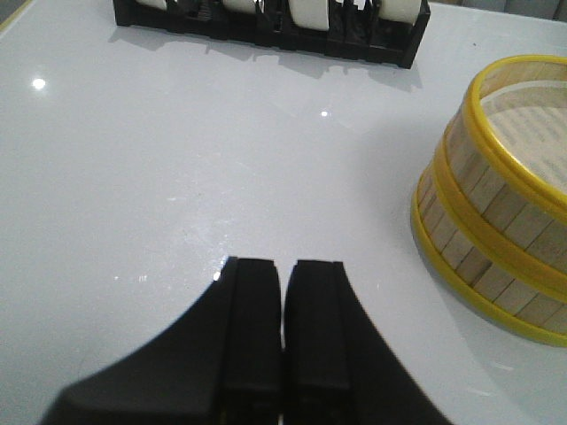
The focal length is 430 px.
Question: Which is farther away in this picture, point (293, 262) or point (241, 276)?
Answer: Point (293, 262)

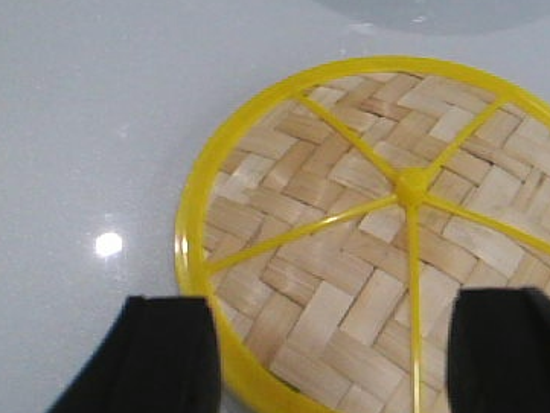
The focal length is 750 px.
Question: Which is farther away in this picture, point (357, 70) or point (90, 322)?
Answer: Point (357, 70)

